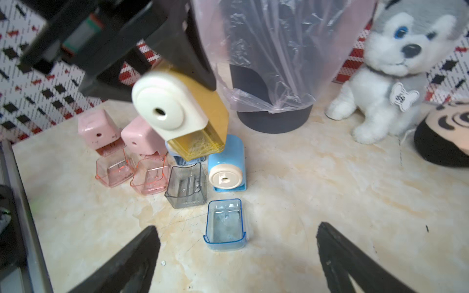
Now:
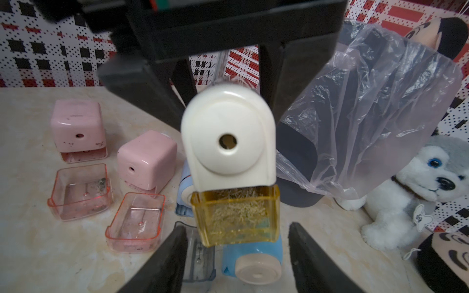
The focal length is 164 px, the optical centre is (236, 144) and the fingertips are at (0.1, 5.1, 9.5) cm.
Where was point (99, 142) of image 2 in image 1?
[114, 135]
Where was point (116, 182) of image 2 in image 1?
[136, 158]
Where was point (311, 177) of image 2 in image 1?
[270, 100]
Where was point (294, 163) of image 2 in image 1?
[255, 94]
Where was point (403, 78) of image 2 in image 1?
out of view
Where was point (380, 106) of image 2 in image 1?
[288, 5]
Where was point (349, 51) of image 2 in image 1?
out of view
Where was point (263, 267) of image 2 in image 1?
[224, 172]
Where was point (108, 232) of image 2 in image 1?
[132, 183]
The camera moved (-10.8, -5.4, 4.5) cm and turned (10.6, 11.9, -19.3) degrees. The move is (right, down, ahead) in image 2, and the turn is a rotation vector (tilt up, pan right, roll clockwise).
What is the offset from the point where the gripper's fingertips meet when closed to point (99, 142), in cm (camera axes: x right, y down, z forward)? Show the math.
In image 1: (114, 135)
Lens distortion: small
Without the rotation = (114, 135) rotated by (-10.6, -11.9, 19.3) degrees = (61, 112)
Parallax in x = 61 − 99 = -38 px
Pixels from centre = 61 − 236 = -175 px
Depth = (focal length × move right − pixels from centre × move ahead) / parallax = (164 × (-10.8) − (-175) × 4.5) / (-38) = (-1771.2 − (-787.5)) / (-38) = -983.7 / (-38) = 25.9 cm
Right of the camera = (x − centre x) × depth / focal length = (99 − 236) × 25.9 / 164 = -21.6 cm
Down from the camera = (y − centre y) × depth / focal length = (142 − 144) × 25.9 / 164 = -0.3 cm
Offset = (right, down, depth) − fingertips = (-21.6, -0.3, 25.9) − (0.1, 5.1, 9.5) = (-21.7, -5.4, 16.4) cm
If I closed now, would that point be between the fingertips? no
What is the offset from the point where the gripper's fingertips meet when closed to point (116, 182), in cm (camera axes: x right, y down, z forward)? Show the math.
In image 1: (136, 158)
Lens distortion: small
Without the rotation = (136, 158) rotated by (-10.6, -11.9, 19.3) degrees = (76, 147)
Parallax in x = 76 − 116 = -40 px
Pixels from centre = 76 − 236 = -160 px
Depth = (focal length × move right − pixels from centre × move ahead) / parallax = (164 × (-10.8) − (-160) × 4.5) / (-40) = (-1771.2 − (-720)) / (-40) = -1051.2 / (-40) = 26.3 cm
Right of the camera ≈ -19.2 cm
Down from the camera ≈ 5.7 cm
Offset = (right, down, depth) − fingertips = (-19.2, 5.7, 26.3) − (0.1, 5.1, 9.5) = (-19.3, 0.6, 16.8) cm
If I closed now, would that point be between the fingertips? no
